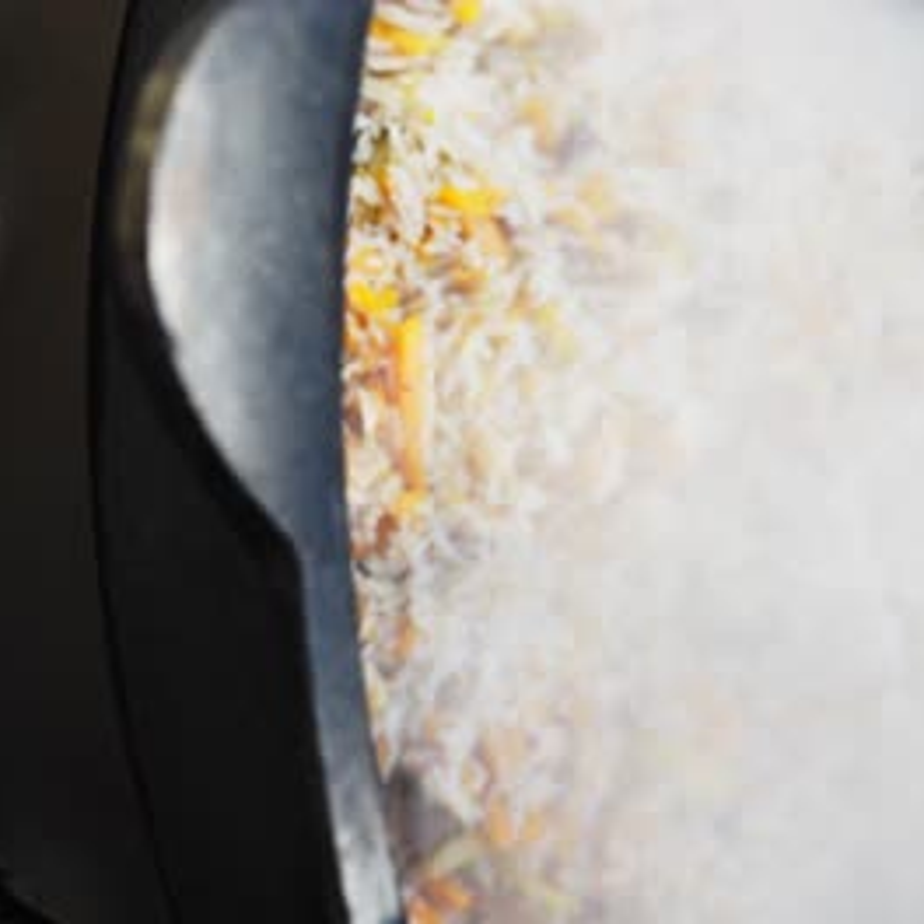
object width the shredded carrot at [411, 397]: 0.6 cm
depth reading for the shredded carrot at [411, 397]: 49.2 cm
